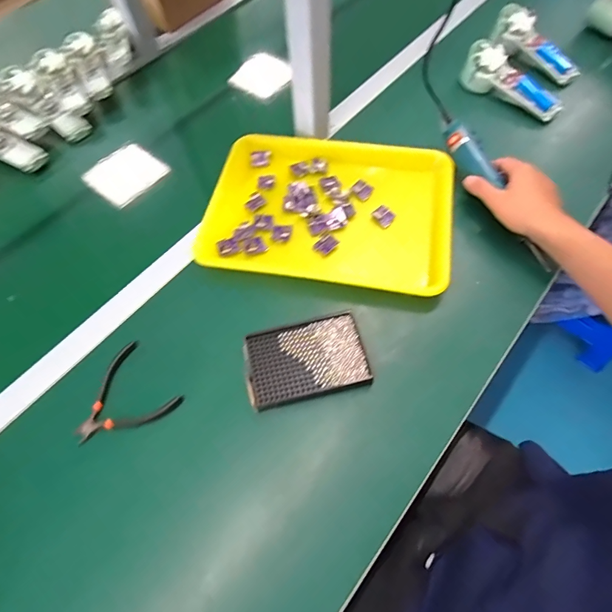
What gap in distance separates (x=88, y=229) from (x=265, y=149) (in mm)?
702

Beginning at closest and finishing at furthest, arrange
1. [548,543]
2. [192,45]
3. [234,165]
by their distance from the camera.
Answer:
1. [548,543]
2. [234,165]
3. [192,45]

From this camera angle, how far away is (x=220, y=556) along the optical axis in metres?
0.470

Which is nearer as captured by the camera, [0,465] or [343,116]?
[0,465]

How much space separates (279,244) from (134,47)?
541 mm

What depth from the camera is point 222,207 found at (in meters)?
0.564

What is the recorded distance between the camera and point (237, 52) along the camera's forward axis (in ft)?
3.021

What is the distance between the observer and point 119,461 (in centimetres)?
47.3

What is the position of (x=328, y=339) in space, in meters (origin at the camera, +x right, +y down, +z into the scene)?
(0.026, 0.039, 0.451)

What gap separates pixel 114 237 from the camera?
42.68 inches

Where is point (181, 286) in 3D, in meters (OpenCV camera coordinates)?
(-0.176, -0.028, 0.539)

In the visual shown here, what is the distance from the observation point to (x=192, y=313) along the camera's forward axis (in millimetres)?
540

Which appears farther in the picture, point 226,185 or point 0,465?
point 226,185

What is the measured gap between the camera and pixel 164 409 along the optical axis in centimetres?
43.9

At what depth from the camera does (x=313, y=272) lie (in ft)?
1.641

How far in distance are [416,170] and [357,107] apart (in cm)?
40.3

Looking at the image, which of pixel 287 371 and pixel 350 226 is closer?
pixel 287 371

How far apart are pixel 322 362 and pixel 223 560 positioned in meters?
0.277

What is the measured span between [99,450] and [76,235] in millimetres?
771

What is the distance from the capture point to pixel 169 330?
0.525m

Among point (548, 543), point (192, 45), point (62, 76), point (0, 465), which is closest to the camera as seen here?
point (548, 543)

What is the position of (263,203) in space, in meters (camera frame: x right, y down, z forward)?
(-0.062, -0.150, 0.559)

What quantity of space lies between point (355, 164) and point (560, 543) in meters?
0.512
